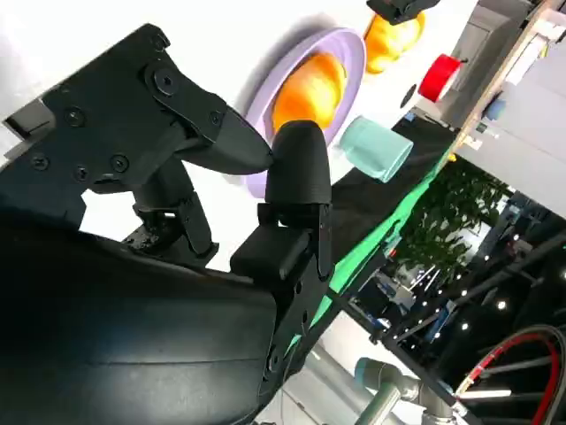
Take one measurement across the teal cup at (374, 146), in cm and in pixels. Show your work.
True span ≈ 8.3 cm
Edges: (361, 171), (385, 127)
Span in pixels = √((385 - 361)² + (171 - 127)²) = 50 px
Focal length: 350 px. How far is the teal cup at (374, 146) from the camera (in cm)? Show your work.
Distance = focal length × true span / span in pixels = 350 × 8.3 / 50 = 58.1 cm
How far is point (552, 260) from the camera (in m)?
4.47
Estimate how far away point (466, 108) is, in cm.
205.2
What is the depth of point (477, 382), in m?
5.00
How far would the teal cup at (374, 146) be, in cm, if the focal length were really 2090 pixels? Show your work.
Distance = focal length × true span / span in pixels = 2090 × 8.3 / 50 = 346.9 cm
